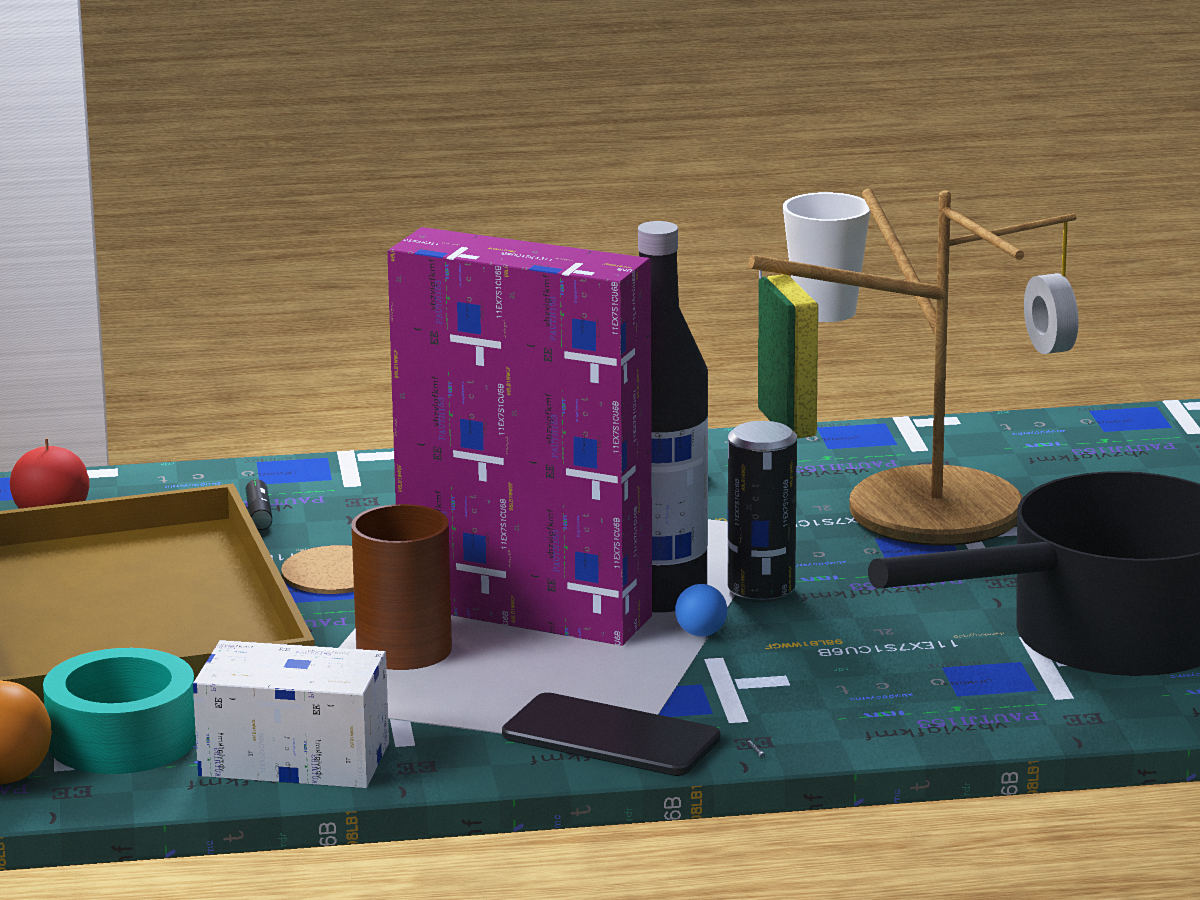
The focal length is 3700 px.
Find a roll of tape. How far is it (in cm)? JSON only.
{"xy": [1051, 313], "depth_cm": 297.9}
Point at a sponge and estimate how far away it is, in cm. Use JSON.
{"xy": [787, 354], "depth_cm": 286.6}
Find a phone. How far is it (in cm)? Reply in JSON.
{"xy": [611, 733], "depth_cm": 265.0}
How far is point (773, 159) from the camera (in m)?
6.079
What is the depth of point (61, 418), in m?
4.569
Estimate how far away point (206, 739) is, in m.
2.601
